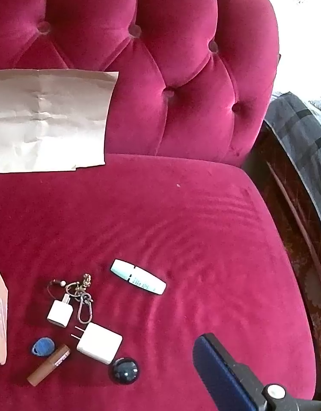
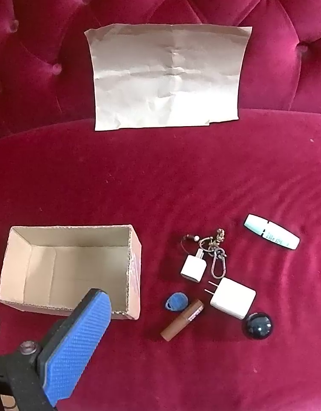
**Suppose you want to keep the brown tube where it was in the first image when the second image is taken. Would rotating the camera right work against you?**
no

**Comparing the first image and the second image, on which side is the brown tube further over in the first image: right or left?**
left

